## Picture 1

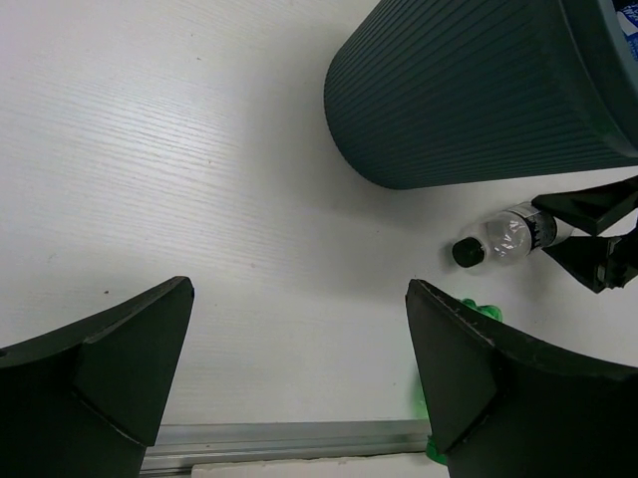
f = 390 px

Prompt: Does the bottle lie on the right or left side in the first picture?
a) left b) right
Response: b

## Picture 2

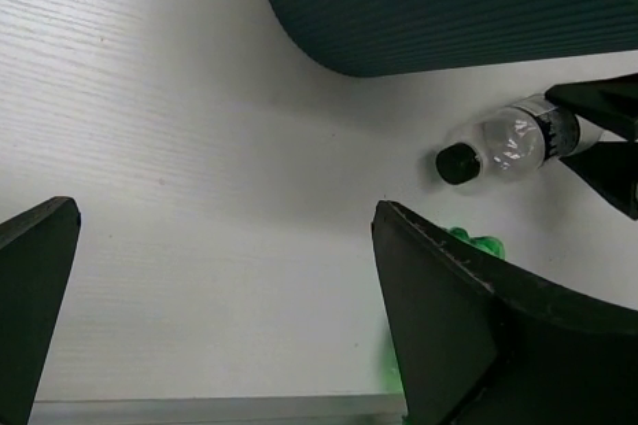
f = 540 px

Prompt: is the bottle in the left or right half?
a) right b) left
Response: a

